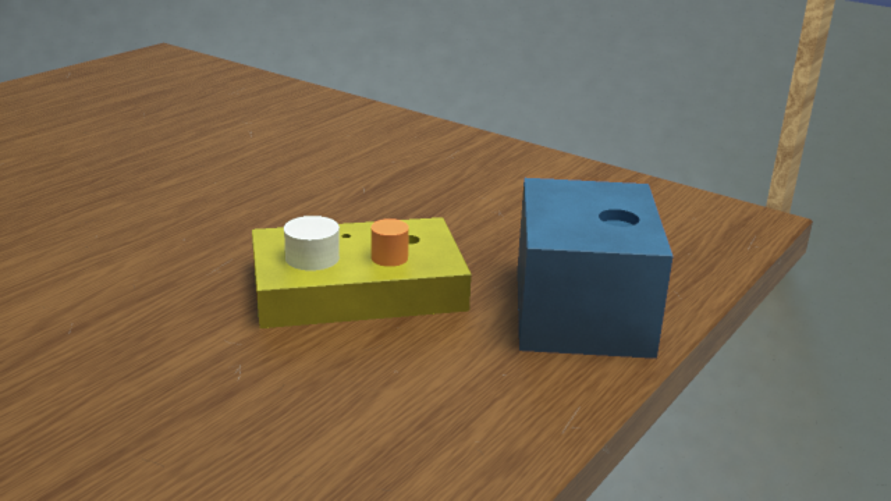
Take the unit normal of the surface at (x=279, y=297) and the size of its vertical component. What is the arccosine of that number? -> approximately 90°
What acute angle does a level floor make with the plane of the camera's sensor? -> approximately 63°
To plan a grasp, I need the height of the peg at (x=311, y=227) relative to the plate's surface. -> approximately 2.0 centimetres
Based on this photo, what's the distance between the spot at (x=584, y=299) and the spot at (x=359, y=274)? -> approximately 13.3 centimetres
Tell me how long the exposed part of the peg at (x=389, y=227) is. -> approximately 2.1 centimetres
